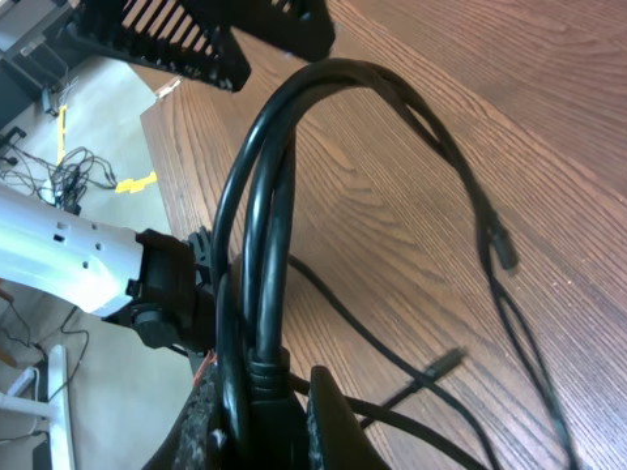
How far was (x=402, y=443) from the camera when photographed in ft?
1.182

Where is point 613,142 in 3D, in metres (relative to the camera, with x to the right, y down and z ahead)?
(0.279, -0.086, 0.412)

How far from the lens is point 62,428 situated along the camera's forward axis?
174.0 cm

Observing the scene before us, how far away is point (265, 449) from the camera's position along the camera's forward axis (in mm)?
79

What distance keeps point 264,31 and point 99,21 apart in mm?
74

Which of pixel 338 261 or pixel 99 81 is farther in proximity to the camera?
pixel 99 81

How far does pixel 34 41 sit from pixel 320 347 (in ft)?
13.905

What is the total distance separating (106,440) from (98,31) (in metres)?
1.900

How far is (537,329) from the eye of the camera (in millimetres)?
361

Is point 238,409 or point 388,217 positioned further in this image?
point 388,217

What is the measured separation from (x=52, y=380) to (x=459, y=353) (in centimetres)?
215.0

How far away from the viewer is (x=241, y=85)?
0.199 meters

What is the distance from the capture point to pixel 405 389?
1.248ft

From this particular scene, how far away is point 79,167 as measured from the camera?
2.909 m

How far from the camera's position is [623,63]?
448mm

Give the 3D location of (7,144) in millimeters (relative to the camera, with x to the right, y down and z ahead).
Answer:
(-2788, -828, 3630)

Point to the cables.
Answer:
(260, 170)

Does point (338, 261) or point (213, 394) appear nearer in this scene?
point (213, 394)
